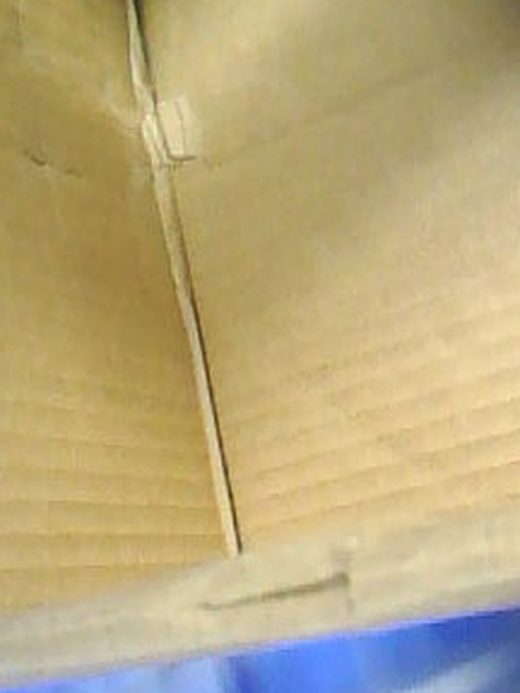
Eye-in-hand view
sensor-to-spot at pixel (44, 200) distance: 31.8cm.
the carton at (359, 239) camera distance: 33.2cm.
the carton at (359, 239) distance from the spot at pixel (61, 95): 9.0cm.
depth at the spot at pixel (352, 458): 32.4cm.
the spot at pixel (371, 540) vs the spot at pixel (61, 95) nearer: The spot at pixel (371, 540).
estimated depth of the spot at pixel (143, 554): 30.3cm.
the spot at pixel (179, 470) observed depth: 32.8cm.
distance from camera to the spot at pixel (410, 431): 31.6cm.
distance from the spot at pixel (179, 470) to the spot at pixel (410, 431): 6.4cm.
